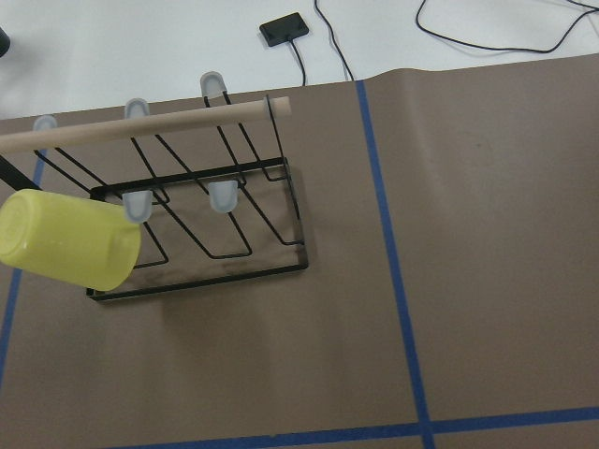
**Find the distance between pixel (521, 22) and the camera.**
about 70.7 centimetres

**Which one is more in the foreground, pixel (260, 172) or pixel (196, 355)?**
pixel (196, 355)

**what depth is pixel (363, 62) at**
about 69.7 centimetres

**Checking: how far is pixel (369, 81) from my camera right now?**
about 54.1 centimetres

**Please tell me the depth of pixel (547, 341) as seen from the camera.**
about 39.9 centimetres

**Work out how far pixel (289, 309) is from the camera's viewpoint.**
about 43.1 centimetres

